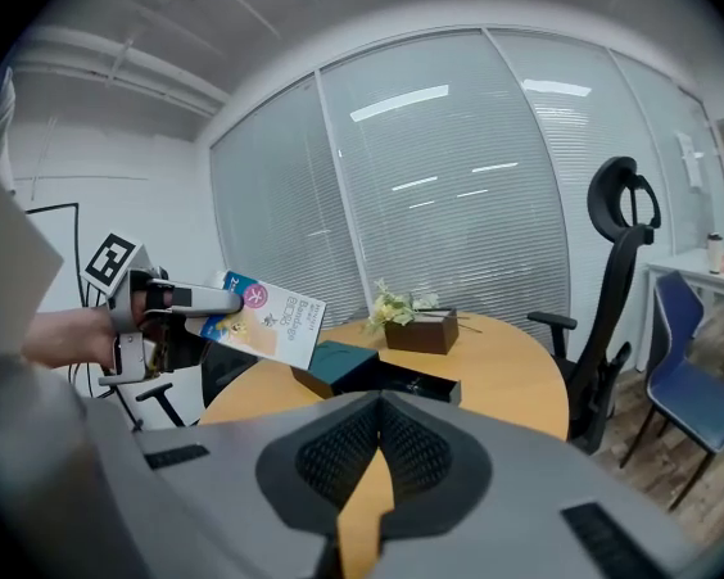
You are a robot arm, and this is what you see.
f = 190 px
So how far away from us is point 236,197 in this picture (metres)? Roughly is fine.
1.26 metres
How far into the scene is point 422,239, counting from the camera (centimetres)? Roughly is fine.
92 centimetres
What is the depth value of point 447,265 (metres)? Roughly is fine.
0.90 metres
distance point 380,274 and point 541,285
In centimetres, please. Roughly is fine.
85 centimetres
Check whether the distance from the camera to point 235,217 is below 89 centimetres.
no
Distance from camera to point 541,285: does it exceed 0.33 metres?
yes
